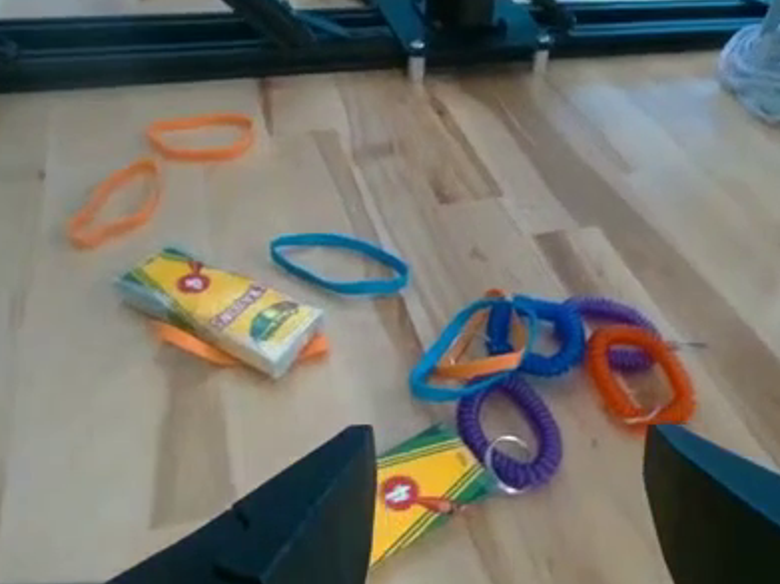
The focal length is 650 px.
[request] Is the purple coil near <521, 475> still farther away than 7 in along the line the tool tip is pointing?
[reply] No.
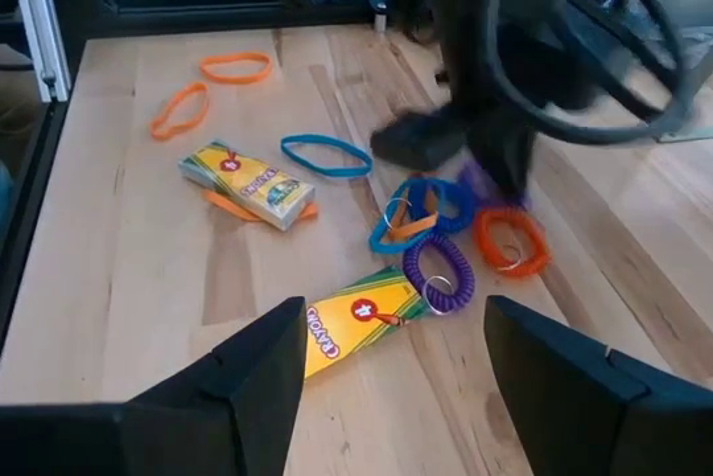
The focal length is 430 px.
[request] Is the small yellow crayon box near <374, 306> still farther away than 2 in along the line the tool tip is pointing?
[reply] Yes.
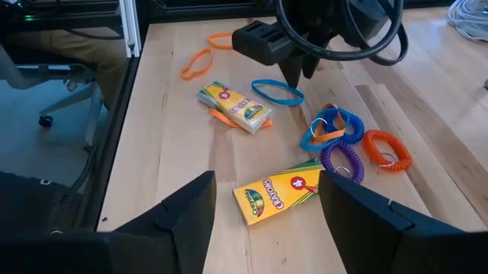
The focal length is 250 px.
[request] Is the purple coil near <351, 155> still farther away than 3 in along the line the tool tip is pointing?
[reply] Yes.
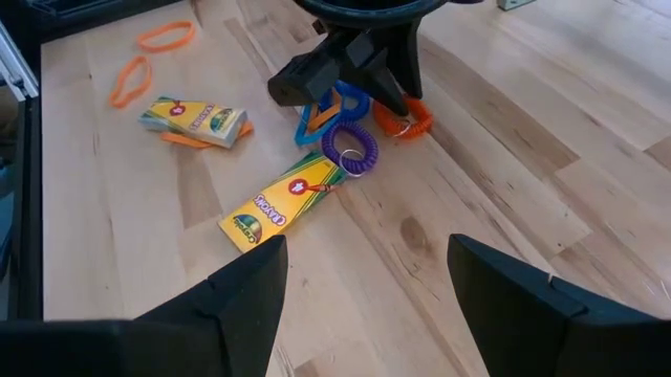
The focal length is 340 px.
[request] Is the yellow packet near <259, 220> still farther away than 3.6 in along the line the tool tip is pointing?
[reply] Yes.
